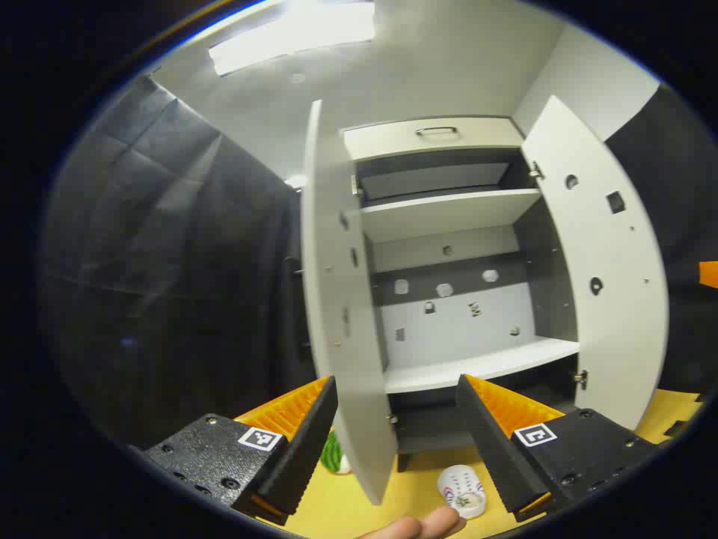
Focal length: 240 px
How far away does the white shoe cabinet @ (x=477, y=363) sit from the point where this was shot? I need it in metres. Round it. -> 0.47m
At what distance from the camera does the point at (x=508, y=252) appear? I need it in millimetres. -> 628mm
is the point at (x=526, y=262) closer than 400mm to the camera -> no
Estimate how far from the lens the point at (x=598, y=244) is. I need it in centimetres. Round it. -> 25cm
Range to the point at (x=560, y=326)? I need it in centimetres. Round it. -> 41cm
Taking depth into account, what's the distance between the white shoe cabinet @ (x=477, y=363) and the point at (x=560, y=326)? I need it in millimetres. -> 237mm
